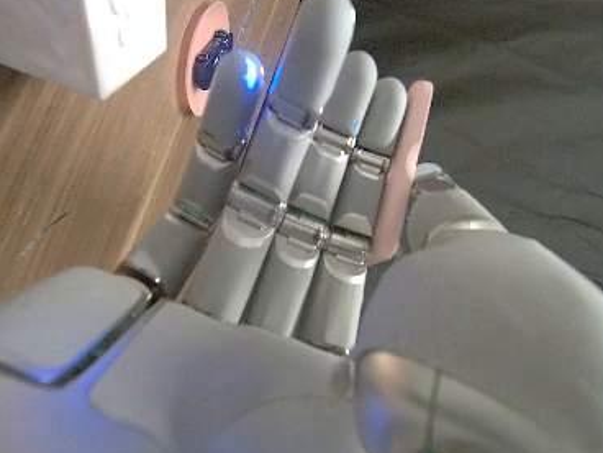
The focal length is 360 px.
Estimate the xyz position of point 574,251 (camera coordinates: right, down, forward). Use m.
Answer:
(0.542, 0.049, 0.735)

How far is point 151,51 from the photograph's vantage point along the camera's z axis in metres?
0.168

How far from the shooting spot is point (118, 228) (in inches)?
11.92

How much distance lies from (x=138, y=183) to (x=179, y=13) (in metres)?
0.131

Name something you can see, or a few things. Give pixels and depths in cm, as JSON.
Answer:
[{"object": "pink tape roll", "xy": [200, 58], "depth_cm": 34.1}, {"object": "small white box", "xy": [58, 2], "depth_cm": 12.3}]

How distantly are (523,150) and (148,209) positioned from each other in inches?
29.08

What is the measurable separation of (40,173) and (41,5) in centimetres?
9.9

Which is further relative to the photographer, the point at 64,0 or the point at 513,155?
the point at 513,155

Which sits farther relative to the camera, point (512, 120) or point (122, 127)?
point (512, 120)

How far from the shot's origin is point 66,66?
138 mm

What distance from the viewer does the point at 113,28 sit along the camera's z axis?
13.9 centimetres

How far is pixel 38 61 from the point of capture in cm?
14.0

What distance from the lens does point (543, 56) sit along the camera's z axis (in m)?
0.793

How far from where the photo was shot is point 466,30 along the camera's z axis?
0.793m

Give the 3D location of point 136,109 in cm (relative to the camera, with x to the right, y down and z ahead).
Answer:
(-12.4, -8.1, 27.7)

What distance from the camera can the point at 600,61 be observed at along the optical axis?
0.800 metres

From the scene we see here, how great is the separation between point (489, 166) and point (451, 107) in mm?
135

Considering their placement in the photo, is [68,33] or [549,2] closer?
[68,33]
